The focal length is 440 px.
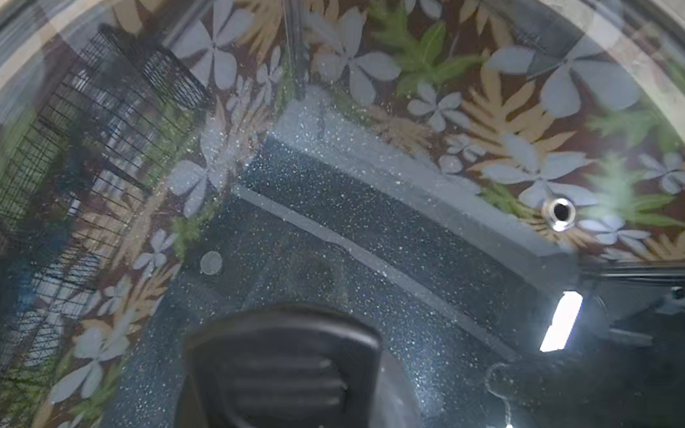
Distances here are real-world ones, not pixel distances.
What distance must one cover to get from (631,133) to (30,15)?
0.687 feet

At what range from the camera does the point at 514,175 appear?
0.672 ft

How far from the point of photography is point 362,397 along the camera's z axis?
7.9 cm

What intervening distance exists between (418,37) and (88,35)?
0.413 ft

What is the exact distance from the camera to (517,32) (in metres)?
0.16

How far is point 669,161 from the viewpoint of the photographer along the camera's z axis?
6.30 inches

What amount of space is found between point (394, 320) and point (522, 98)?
11.3 cm

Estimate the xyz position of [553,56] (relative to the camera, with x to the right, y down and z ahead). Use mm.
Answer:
(72, -52, 163)

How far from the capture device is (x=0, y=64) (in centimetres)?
13.8

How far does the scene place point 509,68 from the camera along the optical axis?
0.569ft

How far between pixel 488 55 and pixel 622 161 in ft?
0.20

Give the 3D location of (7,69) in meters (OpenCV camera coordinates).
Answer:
(-0.118, -0.047, 0.140)

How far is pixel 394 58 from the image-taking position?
189 millimetres

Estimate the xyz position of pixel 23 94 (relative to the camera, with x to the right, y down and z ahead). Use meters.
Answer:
(-0.117, -0.041, 0.147)

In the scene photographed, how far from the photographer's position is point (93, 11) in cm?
14.7

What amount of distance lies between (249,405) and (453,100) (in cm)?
15.4

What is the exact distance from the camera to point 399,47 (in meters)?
0.18
